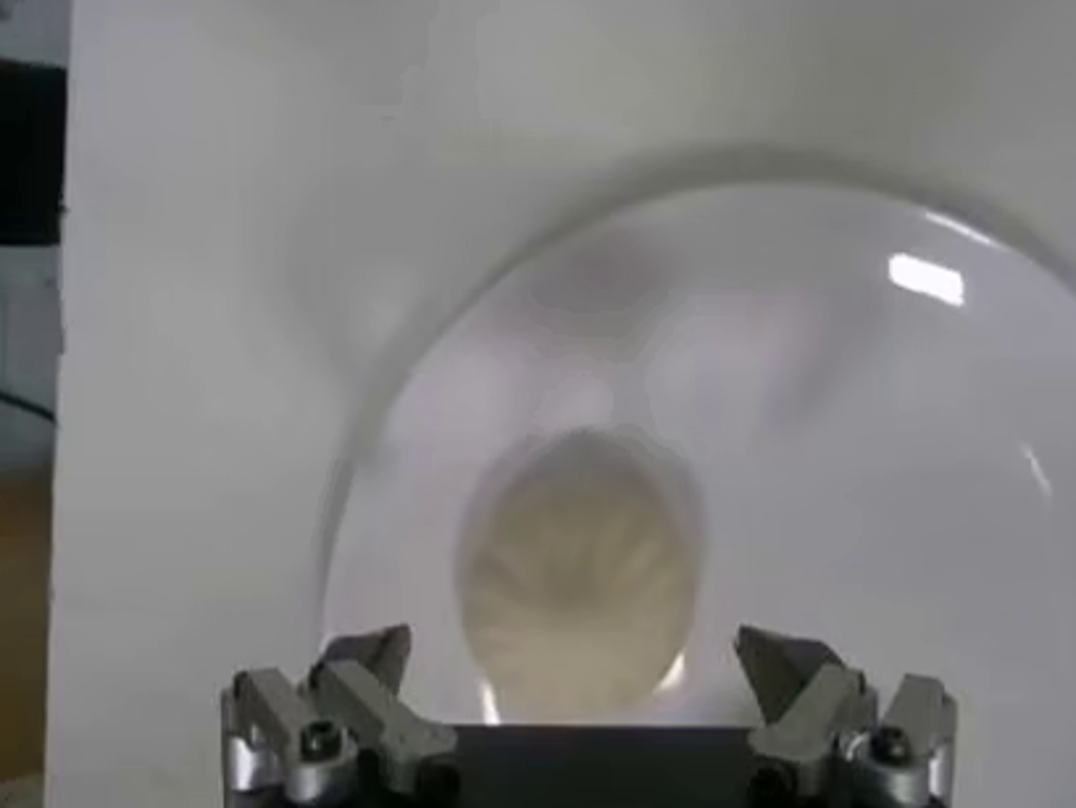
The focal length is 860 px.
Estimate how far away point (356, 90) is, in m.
0.309
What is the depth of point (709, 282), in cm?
30.0
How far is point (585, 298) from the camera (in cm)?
29.6
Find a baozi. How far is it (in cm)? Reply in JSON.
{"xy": [585, 569], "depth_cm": 30.2}
